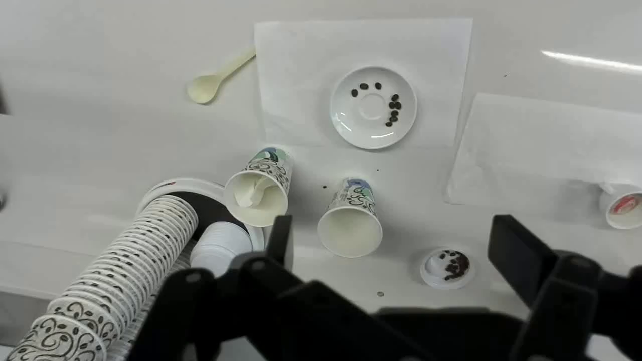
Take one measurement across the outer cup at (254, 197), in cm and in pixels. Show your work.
Actual size ≈ 11.8 cm
Opposite edges: (234, 216), (292, 163)
Apparent size = √((292 − 234)² + (216 − 163)²) = 79 px
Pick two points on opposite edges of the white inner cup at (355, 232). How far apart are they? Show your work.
Actual size ≈ 9.0 cm
Opposite edges: (318, 232), (382, 232)
Apparent size = 382 − 318 = 64 px
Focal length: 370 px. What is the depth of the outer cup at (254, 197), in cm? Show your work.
Depth = focal length × actual size ÷ apparent size = 370 × 11.8 ÷ 79 = 55.3 cm
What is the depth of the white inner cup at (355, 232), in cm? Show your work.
Depth = focal length × actual size ÷ apparent size = 370 × 9.0 ÷ 64 = 52.0 cm
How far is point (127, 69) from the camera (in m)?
0.548
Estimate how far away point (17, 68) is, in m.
0.570
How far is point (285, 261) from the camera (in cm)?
12.9
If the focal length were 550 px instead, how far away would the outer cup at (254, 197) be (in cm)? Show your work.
Depth = focal length × actual size ÷ apparent size = 550 × 11.8 ÷ 79 = 82.2 cm
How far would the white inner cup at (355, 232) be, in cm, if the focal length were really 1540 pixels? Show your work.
Depth = focal length × actual size ÷ apparent size = 1540 × 9.0 ÷ 64 = 216.6 cm
